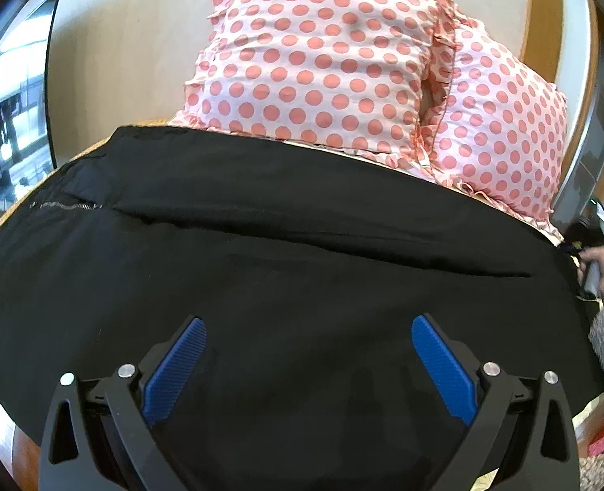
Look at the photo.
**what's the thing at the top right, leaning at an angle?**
It's a pillow with a ruffled edge.

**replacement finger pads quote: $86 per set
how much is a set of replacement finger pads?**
A set costs $86.

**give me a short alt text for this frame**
Gripper over black fabric near polka-dot pillows

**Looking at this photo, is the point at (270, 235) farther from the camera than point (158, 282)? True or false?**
True.

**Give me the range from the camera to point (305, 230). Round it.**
20 cm from the camera.

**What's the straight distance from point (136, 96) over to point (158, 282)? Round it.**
roughly 64 cm

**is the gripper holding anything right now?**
Nothing visible between the fingers

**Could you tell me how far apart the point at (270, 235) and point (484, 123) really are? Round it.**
Around 46 cm, point to point.

